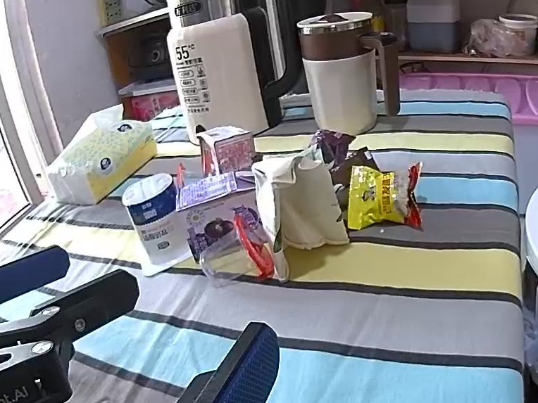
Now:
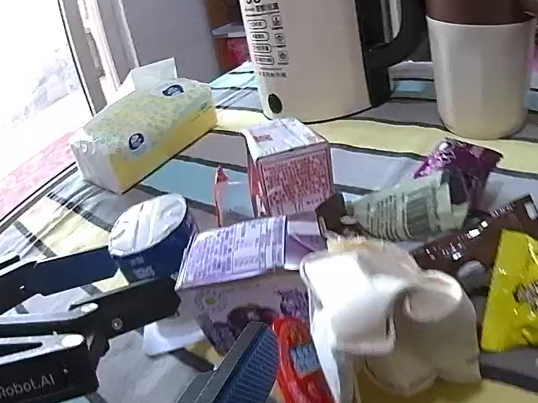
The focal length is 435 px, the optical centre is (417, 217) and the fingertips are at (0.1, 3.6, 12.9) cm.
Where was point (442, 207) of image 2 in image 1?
[318, 161]
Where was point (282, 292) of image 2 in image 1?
[235, 208]
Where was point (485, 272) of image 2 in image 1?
[345, 189]
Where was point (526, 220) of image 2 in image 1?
[364, 159]
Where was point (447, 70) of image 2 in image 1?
[318, 92]
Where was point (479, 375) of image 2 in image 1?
[348, 240]
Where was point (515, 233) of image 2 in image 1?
[359, 166]
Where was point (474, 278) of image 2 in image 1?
[340, 192]
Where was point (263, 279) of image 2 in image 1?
[226, 199]
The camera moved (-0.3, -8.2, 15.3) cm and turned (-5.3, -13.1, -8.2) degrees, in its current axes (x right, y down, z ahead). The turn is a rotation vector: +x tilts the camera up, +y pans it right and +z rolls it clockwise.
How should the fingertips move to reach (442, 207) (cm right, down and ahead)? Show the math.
In image 1: (318, 161)
Lens distortion: small
Corrected for the turn = (318, 161) rotated by (5.3, 13.1, 8.2) degrees = (430, 115)
Parallax in y = 115 − 207 = -92 px
Pixels from centre = 115 − 217 = -102 px
Depth = (focal length × move down − pixels from centre × move ahead) ÷ parallax = (435 × (-8.2) − (-102) × 15.3) ÷ (-92) = (-3567 − (-1560.6)) ÷ (-92) = -2006.4 ÷ (-92) = 21.8 cm
Right of the camera = (x − centre x) × depth ÷ focal length = (442 − 417) × 21.8 ÷ 435 = 1.3 cm
Down from the camera = (y − centre y) × depth ÷ focal length = (207 − 217) × 21.8 ÷ 435 = -0.5 cm
Offset = (right, down, depth) − fingertips = (1.3, -0.5, 21.8) − (0.1, 3.6, 12.9) = (1.2, -4.1, 8.9) cm
Would the fingertips close on that exact spot? no
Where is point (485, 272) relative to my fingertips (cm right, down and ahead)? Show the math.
In image 1: (345, 189)
Lens distortion: small
Corrected for the turn = (345, 189) rotated by (5.3, 13.1, 8.2) degrees = (452, 146)
Parallax in y = 146 − 272 = -126 px
Pixels from centre = 146 − 217 = -71 px
Depth = (focal length × move down − pixels from centre × move ahead) ÷ parallax = (435 × (-8.2) − (-71) × 15.3) ÷ (-126) = (-3567 − (-1086.3)) ÷ (-126) = -2480.7 ÷ (-126) = 19.7 cm
Right of the camera = (x − centre x) × depth ÷ focal length = (485 − 417) × 19.7 ÷ 435 = 3.1 cm
Down from the camera = (y − centre y) × depth ÷ focal length = (272 − 217) × 19.7 ÷ 435 = 2.5 cm
Offset = (right, down, depth) − fingertips = (3.1, 2.5, 19.7) − (0.1, 3.6, 12.9) = (3.0, -1.1, 6.8) cm
Would the fingertips close on that exact spot? no
